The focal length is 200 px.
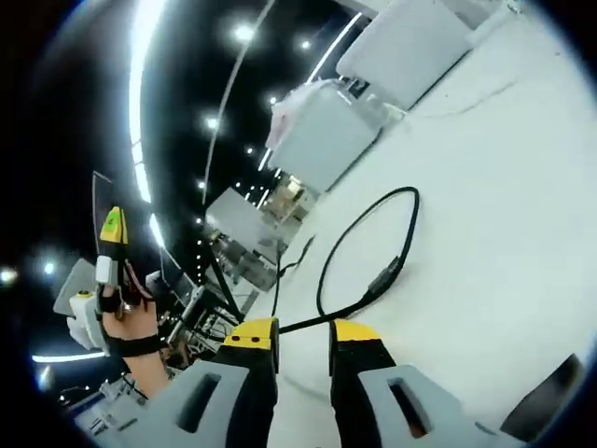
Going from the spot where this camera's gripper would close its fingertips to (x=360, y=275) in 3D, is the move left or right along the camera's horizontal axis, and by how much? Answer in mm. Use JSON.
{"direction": "right", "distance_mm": 39}

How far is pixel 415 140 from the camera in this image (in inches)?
10.63

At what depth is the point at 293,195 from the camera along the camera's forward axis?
15.217 feet

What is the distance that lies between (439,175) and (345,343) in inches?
6.64

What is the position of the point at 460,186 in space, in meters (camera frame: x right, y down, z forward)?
(0.119, -0.030, 0.119)

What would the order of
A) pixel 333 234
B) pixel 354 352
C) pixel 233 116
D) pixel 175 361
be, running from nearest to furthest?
pixel 354 352, pixel 333 234, pixel 175 361, pixel 233 116

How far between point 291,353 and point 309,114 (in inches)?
26.49

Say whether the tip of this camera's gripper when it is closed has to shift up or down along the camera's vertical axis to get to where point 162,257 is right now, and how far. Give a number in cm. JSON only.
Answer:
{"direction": "down", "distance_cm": 9.3}

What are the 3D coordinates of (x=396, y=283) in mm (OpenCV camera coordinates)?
(63, 42, 127)

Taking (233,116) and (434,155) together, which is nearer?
(434,155)

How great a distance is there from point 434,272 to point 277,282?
438 mm

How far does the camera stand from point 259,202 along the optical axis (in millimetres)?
5672

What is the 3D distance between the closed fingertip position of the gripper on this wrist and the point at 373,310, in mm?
37

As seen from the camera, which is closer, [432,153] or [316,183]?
[432,153]

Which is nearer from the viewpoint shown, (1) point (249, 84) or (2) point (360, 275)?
(2) point (360, 275)

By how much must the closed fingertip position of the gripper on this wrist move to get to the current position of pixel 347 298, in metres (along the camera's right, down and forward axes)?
(0.025, 0.014, 0.045)

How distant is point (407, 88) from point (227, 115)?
3.67 m

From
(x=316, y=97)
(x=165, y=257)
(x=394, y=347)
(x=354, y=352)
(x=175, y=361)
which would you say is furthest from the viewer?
(x=175, y=361)

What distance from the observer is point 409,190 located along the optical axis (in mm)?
194

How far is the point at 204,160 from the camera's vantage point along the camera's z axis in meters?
3.51

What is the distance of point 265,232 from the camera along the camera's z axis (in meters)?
5.13

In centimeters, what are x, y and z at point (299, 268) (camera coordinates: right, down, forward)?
(-1.8, 9.1, 40.0)

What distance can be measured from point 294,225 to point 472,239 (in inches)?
156.38

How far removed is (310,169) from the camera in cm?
78.9

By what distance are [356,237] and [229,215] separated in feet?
17.66

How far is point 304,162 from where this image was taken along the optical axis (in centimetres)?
77.2

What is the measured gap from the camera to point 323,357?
0.14 metres
